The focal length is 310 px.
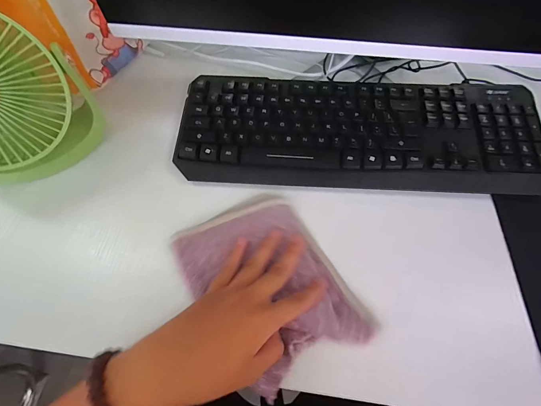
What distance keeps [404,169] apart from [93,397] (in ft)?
1.12

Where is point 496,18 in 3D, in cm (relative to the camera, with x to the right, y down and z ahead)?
(49.9, -40.6, 63.9)

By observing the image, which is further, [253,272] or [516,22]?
[516,22]

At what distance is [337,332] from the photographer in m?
0.27

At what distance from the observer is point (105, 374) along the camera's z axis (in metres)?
0.22

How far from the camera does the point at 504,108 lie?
1.159 ft

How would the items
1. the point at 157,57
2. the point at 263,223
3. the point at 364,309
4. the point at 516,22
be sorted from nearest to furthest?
the point at 364,309
the point at 263,223
the point at 157,57
the point at 516,22

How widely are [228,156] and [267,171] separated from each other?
0.161 ft

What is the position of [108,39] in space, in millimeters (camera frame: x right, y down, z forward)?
(-207, -211, 415)

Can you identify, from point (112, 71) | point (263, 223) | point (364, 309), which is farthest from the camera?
point (112, 71)

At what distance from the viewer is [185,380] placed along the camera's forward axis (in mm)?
223

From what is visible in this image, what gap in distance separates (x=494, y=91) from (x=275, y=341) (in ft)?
1.31

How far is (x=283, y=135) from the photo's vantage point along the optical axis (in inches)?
14.31

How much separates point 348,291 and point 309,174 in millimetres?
135

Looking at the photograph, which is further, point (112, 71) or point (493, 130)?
point (112, 71)

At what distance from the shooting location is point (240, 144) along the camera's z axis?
0.36 m

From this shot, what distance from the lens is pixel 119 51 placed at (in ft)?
1.41

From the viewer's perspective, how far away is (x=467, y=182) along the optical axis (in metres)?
0.33

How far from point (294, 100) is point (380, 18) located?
59.9 centimetres

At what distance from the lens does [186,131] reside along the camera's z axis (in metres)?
0.38

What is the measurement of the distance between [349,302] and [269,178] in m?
0.16

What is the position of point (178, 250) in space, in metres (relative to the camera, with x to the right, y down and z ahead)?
(-0.092, 0.048, 0.322)

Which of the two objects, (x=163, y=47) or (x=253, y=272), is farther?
(x=163, y=47)
